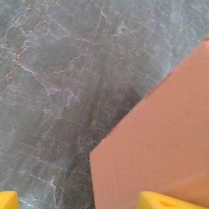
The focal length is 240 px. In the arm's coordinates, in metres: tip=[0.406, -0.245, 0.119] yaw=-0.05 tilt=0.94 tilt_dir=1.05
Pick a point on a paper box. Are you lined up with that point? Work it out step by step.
Paper box: at (186, 137)
Where the gripper would land, going straight down: (6, 202)
Gap right in the image ~ 0.025 m
Gap up in the image ~ 0.021 m
Image right, in the arm's axes = (cos(yaw), sin(yaw)) = (cos(-0.05), sin(-0.05)) = (0.999, -0.050)
Image up, in the arm's axes = (-sin(yaw), cos(yaw)) = (0.050, 0.999)
Move = gap right * image right + gap up * image up = 0.025 * (0.999, -0.050) + 0.021 * (0.050, 0.999) = (0.026, 0.020) m
Target = tip + move = (0.406, -0.245) + (0.026, 0.020) = (0.432, -0.225) m
Distance to move = sqrt(0.026**2 + 0.020**2) = 0.033 m
Lined up (within 0.02 m)? 0.033 >= 0.02, so no
